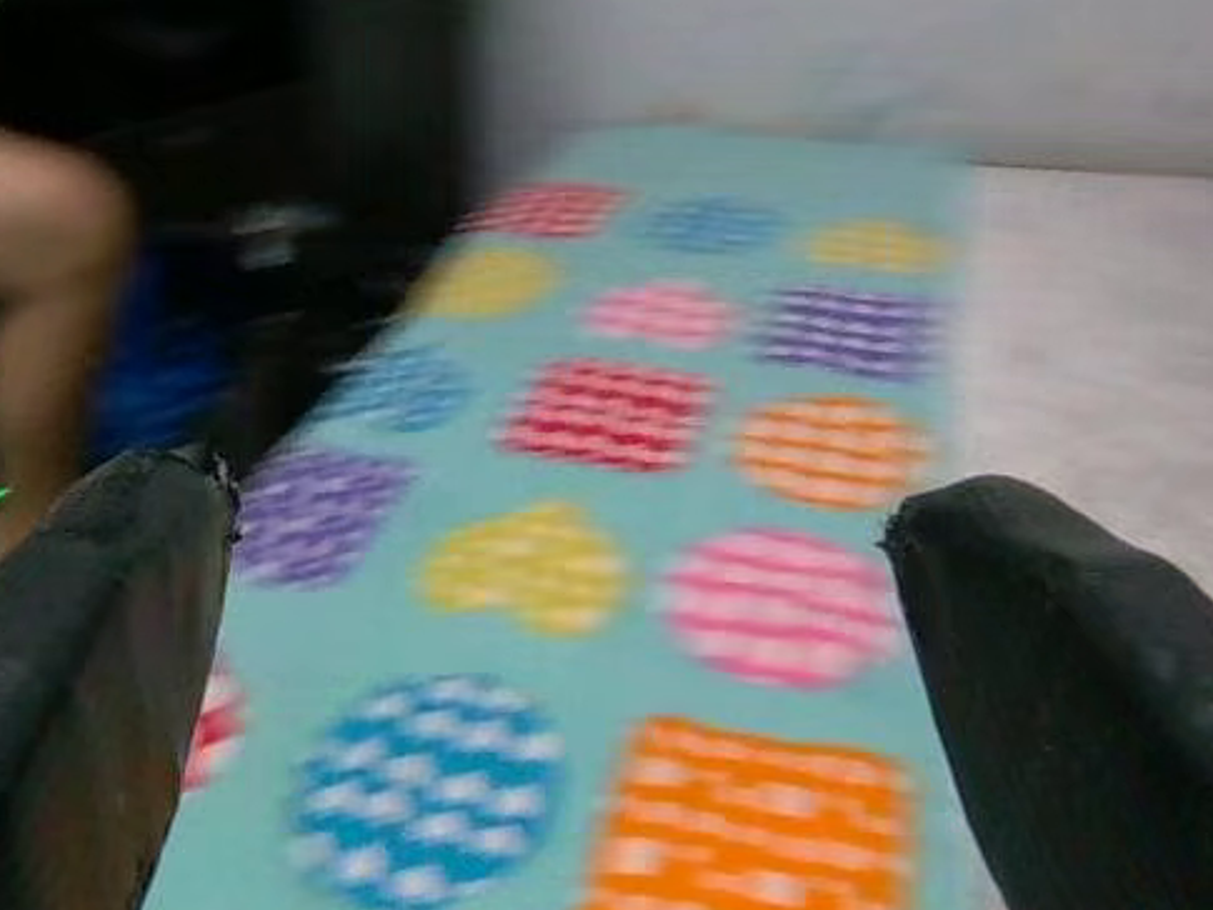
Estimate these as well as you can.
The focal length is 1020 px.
### is the yellow heart located at [543, 566] over 7.4 cm wide
True or false?
True.

### Tell me the distance from the camera to the yellow heart located at [543, 566]. No need to be exact.
Around 62 cm.

